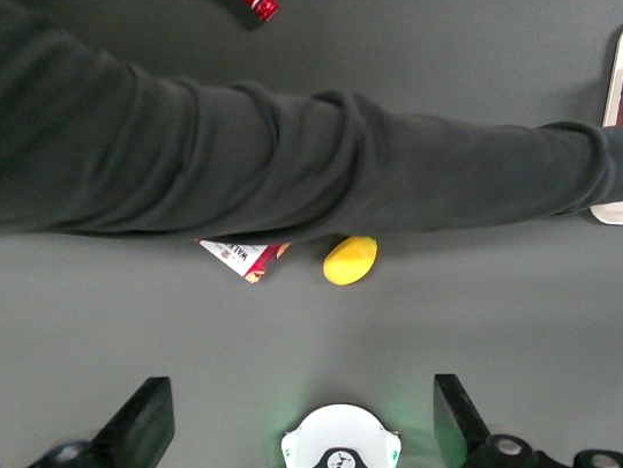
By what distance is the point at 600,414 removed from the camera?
664 millimetres

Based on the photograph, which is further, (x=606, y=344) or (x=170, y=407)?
(x=606, y=344)

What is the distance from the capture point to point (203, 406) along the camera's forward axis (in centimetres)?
71.4

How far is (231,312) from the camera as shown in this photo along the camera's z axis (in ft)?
2.194

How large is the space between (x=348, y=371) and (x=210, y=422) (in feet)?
0.791

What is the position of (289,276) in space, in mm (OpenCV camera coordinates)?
(-32, 61, 646)

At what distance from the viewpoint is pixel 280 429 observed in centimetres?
71.6

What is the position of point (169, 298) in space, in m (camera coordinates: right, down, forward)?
(-0.209, 0.095, 0.668)

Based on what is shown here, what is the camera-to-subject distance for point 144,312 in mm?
675

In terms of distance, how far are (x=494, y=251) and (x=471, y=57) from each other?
258mm

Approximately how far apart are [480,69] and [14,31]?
462 millimetres

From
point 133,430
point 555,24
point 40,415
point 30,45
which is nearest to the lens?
point 133,430

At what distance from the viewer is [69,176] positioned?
0.593 ft

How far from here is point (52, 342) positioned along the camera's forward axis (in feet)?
2.276

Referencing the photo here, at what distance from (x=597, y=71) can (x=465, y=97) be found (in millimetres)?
147

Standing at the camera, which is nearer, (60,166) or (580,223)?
(60,166)

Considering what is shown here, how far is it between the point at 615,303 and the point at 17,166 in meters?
0.709

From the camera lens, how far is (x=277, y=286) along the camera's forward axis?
65.2cm

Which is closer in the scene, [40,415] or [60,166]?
[60,166]

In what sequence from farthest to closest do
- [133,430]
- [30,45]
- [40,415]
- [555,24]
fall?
[40,415]
[555,24]
[30,45]
[133,430]

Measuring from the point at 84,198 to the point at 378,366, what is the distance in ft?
1.843

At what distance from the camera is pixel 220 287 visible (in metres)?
0.659

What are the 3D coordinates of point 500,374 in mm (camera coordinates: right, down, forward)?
(282, 211, 655)
